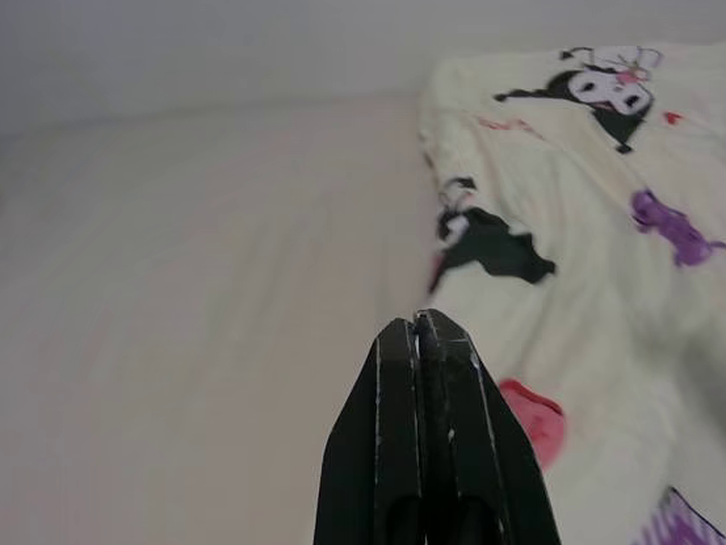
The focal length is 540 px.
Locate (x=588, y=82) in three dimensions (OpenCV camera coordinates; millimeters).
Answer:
(318, -267, 743)

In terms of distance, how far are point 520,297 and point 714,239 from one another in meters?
0.236

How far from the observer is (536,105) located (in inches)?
28.18

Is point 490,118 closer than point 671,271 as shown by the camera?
No

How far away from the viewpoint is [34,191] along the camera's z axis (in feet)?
2.843

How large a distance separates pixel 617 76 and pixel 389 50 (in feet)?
1.138

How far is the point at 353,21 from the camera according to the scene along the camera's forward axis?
33.13 inches

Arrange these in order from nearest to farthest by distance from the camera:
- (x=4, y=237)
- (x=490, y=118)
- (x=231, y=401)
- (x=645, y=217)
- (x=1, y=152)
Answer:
(x=231, y=401), (x=645, y=217), (x=490, y=118), (x=4, y=237), (x=1, y=152)

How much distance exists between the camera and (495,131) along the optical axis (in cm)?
66.8

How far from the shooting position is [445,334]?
87 millimetres

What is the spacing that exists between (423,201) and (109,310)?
0.374 metres

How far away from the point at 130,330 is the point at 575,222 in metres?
0.467

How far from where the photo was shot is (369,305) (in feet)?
1.733

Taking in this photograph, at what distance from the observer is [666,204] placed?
55.7cm

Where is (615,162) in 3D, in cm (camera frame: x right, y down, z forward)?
(29.2, -12.7, 61.0)

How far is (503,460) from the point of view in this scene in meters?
0.068

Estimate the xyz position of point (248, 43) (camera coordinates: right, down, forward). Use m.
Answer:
(-0.185, -0.373, 0.888)

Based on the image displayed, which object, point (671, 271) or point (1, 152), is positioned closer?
point (671, 271)

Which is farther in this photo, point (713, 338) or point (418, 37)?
point (418, 37)

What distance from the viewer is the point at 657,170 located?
1.964ft

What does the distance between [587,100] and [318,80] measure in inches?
17.13

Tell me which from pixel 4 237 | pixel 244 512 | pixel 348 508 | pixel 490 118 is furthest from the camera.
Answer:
pixel 4 237

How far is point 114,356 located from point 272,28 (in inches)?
23.02
